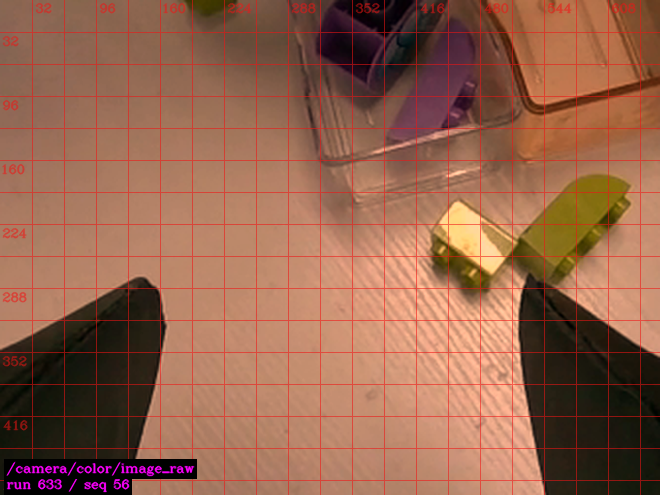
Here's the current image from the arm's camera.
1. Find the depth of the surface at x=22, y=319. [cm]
approx. 36.5 centimeters
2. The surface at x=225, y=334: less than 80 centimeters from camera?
yes
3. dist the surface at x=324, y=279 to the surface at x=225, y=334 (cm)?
approx. 5.1 centimeters
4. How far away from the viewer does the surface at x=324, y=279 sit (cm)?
approx. 34.9 centimeters
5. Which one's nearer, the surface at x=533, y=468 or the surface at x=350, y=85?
the surface at x=533, y=468
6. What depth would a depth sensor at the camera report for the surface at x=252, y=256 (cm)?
approx. 35.7 centimeters
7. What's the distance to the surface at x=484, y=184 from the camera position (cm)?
approx. 35.0 centimeters
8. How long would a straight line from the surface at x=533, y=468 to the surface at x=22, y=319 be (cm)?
approx. 23.8 centimeters
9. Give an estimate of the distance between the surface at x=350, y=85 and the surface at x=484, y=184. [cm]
approx. 8.1 centimeters
